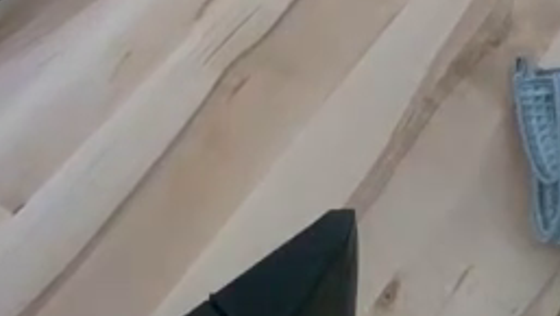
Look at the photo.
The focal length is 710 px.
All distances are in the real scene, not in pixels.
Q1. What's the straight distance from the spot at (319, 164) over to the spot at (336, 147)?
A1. 1.4 cm

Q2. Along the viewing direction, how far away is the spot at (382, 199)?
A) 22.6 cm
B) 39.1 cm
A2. B

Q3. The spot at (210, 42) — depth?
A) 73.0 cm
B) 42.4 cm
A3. B

